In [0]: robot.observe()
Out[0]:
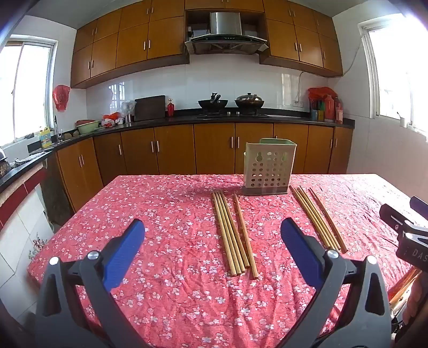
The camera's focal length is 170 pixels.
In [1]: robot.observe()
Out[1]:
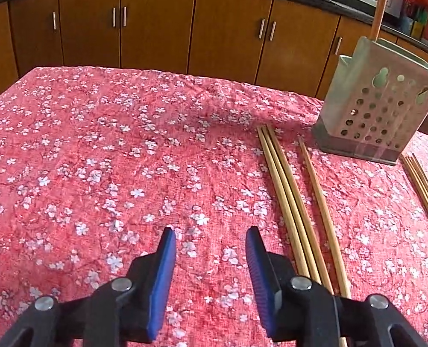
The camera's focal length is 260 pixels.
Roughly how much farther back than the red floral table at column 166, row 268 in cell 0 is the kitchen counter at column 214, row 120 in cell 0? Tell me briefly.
That's about 122.8 cm.
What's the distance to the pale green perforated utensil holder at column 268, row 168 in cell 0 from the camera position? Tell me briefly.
Roughly 41.0 cm.
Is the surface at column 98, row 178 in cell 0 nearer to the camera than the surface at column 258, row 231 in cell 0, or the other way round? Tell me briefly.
The surface at column 258, row 231 in cell 0 is in front.
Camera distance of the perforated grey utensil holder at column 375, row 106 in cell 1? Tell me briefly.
It's 24.7 cm away.
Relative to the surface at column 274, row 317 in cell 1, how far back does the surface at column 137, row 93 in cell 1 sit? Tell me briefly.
26.6 cm.
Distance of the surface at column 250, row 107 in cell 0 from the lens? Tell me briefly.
Close to 161.2 cm.
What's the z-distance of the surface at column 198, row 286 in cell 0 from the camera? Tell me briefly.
The surface at column 198, row 286 in cell 0 sits about 19.8 cm away.
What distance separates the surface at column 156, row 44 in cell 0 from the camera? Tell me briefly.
That's 128.1 cm.
